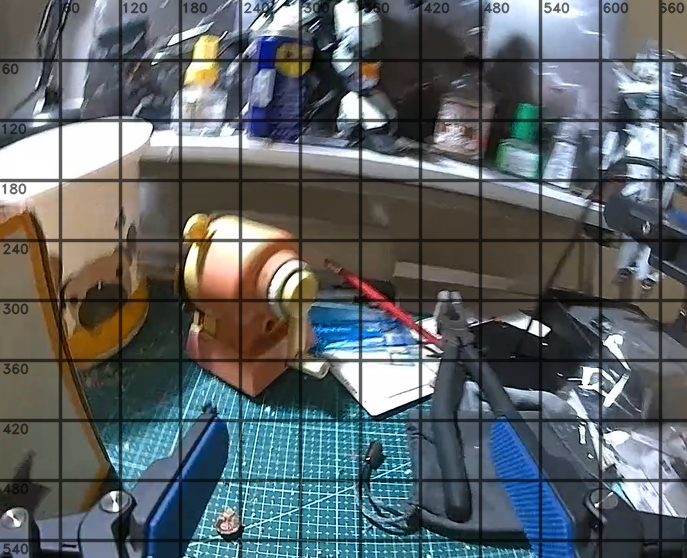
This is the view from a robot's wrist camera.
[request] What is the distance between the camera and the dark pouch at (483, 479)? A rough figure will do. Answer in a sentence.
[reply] Relative to the camera, the dark pouch at (483, 479) sits at a depth of 19 centimetres.
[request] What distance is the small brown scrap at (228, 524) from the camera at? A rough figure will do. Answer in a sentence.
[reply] The z-distance from the camera to the small brown scrap at (228, 524) is 16 centimetres.
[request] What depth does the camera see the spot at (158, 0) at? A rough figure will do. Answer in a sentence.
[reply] The spot at (158, 0) has a depth from the camera of 30 centimetres.
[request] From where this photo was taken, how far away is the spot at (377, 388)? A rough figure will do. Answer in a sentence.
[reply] The z-distance from the camera to the spot at (377, 388) is 26 centimetres.
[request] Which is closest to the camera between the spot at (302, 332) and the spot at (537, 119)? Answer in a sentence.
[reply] Depth-wise, of the spot at (302, 332) and the spot at (537, 119), the nearer is the spot at (302, 332).
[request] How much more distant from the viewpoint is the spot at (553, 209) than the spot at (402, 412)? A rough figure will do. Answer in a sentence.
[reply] The distance from the camera to the spot at (553, 209) exceeds that to the spot at (402, 412) by 6 centimetres.
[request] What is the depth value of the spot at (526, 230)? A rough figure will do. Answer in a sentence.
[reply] The estimated depth of the spot at (526, 230) from the camera is 41 centimetres.
